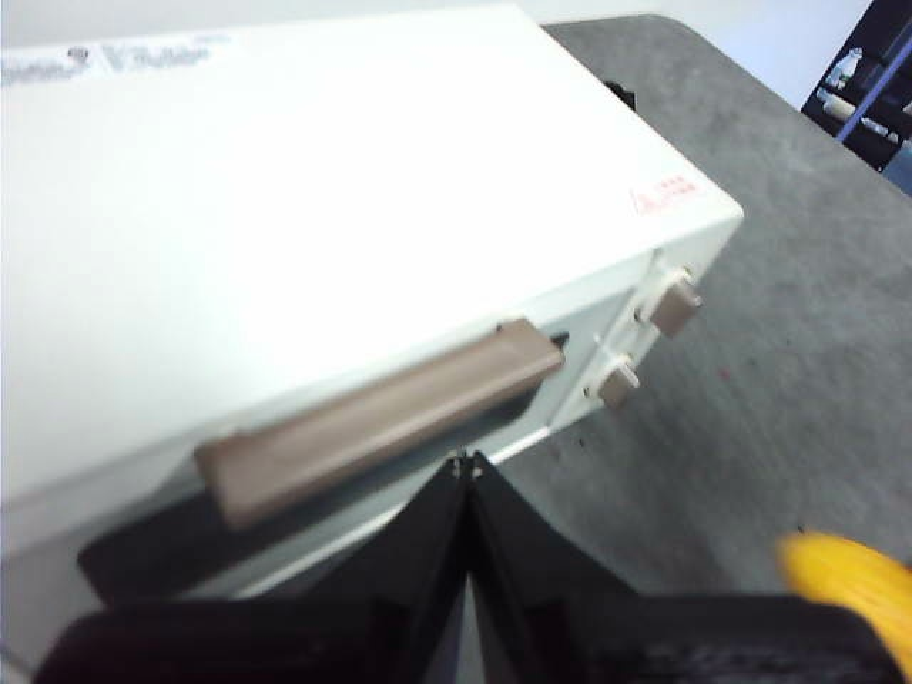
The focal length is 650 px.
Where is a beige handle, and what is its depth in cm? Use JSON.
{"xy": [267, 469], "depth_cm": 20.0}
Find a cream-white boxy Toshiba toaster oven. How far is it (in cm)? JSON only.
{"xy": [328, 252], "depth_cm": 24.5}
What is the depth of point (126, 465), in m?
0.19
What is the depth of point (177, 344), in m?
0.21
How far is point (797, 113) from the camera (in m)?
0.88
